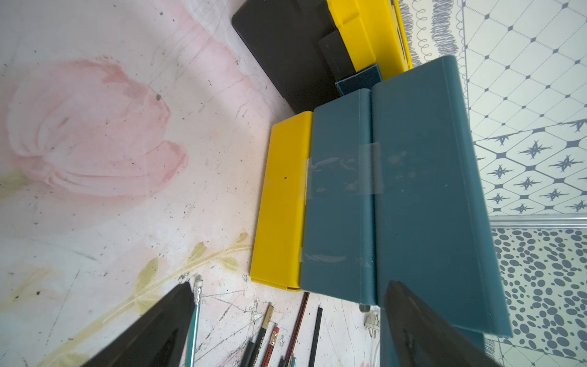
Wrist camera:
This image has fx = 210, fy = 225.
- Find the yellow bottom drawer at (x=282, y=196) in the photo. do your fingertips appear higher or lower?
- lower
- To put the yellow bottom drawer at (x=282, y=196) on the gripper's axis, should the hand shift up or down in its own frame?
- down
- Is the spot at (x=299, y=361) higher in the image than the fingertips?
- no
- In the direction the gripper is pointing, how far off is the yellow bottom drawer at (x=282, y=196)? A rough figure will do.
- about 6 inches
